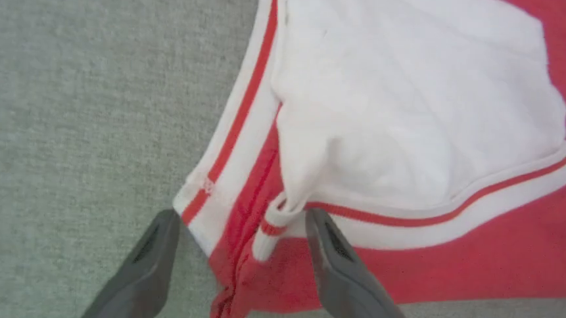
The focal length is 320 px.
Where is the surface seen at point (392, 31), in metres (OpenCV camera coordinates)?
(0.044, -0.052, 0.140)

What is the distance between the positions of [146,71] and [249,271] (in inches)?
2.94

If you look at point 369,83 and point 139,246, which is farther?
point 369,83

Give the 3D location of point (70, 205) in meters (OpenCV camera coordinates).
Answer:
(-0.067, 0.014, 0.095)

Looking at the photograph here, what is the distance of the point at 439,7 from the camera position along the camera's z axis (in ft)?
0.51

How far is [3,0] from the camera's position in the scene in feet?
0.31

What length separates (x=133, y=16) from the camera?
109 mm

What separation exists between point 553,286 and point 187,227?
7.36 inches

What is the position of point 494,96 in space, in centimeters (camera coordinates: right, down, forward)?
(9.6, -2.8, 15.6)

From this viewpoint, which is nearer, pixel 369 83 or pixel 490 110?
pixel 369 83

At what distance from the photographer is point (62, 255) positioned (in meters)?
0.09

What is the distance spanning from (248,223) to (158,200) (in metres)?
0.03

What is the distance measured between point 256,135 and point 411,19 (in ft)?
0.29

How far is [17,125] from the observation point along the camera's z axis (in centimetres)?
9.2

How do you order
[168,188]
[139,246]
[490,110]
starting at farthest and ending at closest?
[490,110] > [168,188] > [139,246]

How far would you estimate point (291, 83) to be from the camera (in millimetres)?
118

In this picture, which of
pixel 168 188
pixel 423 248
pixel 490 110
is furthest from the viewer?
pixel 490 110

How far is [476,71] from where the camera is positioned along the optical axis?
0.15 m

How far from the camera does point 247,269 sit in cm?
10.1

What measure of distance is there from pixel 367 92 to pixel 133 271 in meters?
0.10

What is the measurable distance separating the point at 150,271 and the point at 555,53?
23.5 centimetres

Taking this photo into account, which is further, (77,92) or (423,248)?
(423,248)

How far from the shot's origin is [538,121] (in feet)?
0.54
